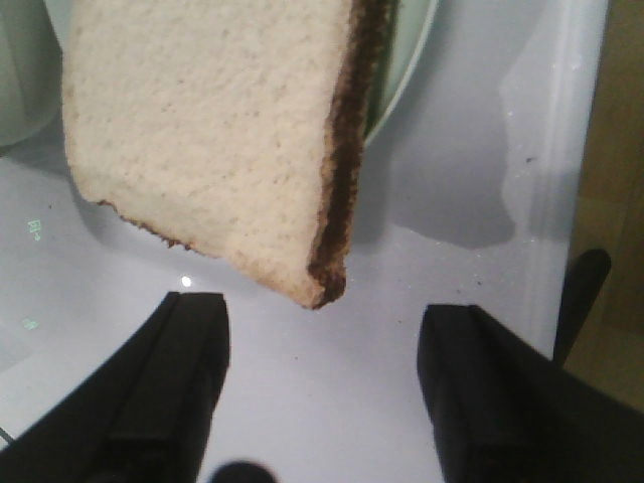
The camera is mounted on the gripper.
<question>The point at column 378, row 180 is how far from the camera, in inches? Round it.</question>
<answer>about 7 inches</answer>
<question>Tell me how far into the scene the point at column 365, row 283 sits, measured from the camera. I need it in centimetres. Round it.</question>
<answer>about 19 centimetres</answer>
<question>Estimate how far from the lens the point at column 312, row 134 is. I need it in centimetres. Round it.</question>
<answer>about 13 centimetres</answer>
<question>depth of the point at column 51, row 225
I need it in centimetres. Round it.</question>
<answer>about 34 centimetres</answer>
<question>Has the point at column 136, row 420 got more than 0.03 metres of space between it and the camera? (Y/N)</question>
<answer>Y</answer>
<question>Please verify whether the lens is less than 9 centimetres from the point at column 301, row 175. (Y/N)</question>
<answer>N</answer>
